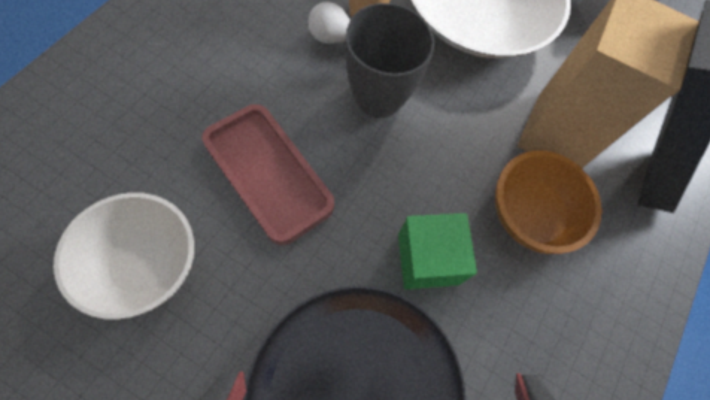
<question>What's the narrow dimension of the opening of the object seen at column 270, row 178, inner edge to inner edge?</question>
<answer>48mm</answer>
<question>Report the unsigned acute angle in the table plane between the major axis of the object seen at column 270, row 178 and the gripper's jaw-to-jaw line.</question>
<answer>52 degrees</answer>
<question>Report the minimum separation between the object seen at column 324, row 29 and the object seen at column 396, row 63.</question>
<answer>16mm</answer>
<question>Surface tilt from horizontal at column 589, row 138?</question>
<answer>90 degrees</answer>
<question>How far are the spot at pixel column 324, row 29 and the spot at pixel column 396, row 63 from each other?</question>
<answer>70mm</answer>
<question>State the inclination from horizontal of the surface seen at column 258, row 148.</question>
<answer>0 degrees</answer>
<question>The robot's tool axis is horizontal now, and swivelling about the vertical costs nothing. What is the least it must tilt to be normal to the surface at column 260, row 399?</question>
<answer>49 degrees</answer>
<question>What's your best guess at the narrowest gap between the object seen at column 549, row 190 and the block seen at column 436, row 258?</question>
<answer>34mm</answer>
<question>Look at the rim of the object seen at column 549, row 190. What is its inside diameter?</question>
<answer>79mm</answer>
